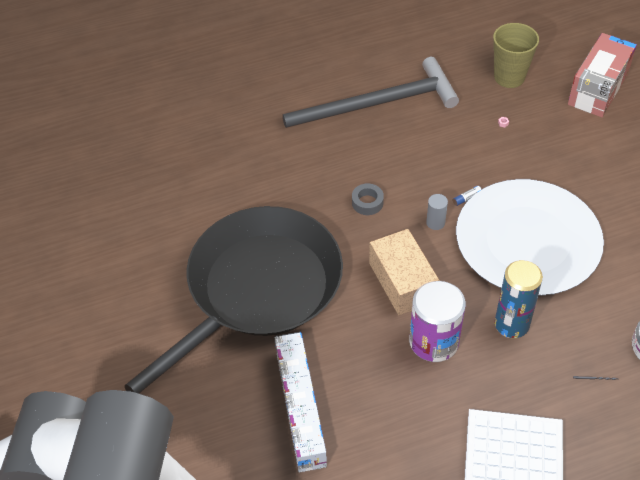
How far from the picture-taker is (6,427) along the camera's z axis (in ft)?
4.676

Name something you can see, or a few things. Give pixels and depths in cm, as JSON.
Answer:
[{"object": "can", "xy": [436, 321], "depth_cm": 138.7}]

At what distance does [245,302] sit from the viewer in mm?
1540

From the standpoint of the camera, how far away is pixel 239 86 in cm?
183.4

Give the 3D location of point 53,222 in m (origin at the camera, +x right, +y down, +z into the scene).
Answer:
(-0.440, -0.029, 1.650)

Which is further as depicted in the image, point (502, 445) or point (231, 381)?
point (231, 381)

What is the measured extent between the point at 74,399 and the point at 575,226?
34.17 inches

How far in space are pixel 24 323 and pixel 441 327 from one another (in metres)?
0.638

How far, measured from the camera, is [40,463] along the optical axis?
3.443 ft

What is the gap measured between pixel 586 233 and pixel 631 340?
197 mm

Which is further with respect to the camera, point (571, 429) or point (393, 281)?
point (393, 281)

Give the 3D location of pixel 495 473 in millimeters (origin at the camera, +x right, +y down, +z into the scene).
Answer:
(237, 315, 1347)

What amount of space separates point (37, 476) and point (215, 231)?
1.975 feet

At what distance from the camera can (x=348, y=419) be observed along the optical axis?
1.420 metres

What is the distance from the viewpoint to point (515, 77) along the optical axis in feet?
5.867

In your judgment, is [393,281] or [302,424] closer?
[302,424]

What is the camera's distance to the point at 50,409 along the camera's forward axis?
109.8 cm

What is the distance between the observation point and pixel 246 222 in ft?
5.266
